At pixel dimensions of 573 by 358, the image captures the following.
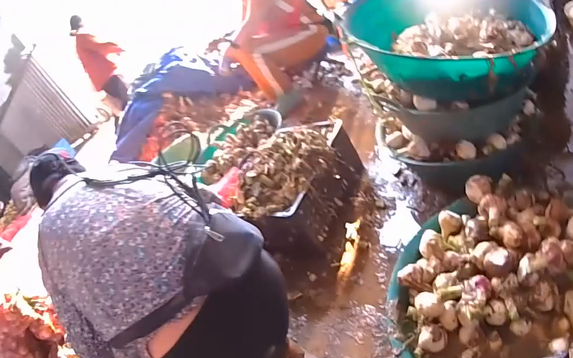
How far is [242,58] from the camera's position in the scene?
1.79 m

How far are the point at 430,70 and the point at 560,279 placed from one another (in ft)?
1.61

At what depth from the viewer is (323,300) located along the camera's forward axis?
1.00 meters

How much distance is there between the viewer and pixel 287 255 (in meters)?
1.18

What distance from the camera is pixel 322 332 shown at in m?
0.93

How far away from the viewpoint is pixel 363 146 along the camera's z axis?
1.43m

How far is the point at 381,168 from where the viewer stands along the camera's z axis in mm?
1252

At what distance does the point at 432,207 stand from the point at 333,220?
0.32 meters

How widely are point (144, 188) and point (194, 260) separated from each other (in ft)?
0.62

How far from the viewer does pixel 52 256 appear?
0.63 m

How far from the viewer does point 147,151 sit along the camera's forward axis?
91.77 inches

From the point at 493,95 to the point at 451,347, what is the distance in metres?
0.55

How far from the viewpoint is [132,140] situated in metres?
2.36

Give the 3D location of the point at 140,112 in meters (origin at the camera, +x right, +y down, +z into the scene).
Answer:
(-1.009, -0.480, 2.379)

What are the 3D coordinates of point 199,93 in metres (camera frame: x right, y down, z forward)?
(-0.608, -0.609, 2.474)

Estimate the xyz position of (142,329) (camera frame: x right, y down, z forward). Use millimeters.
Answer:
(-268, 268, 594)
